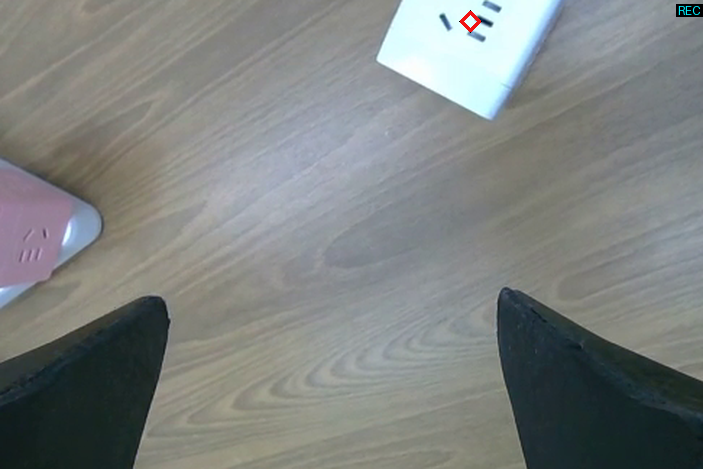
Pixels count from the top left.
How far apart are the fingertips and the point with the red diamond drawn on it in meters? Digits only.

0.145

